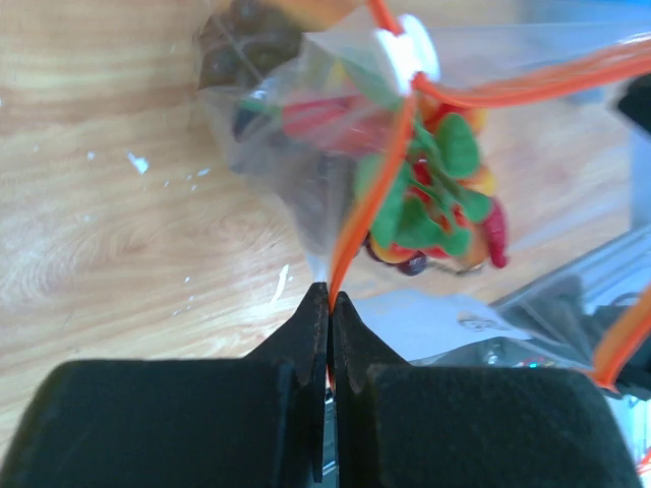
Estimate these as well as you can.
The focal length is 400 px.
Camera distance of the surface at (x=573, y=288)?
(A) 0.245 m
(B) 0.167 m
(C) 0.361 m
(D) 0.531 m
D
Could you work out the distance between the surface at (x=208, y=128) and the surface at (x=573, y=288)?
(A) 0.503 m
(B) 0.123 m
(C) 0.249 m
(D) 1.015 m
A
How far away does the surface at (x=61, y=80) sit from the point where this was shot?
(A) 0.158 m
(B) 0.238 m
B
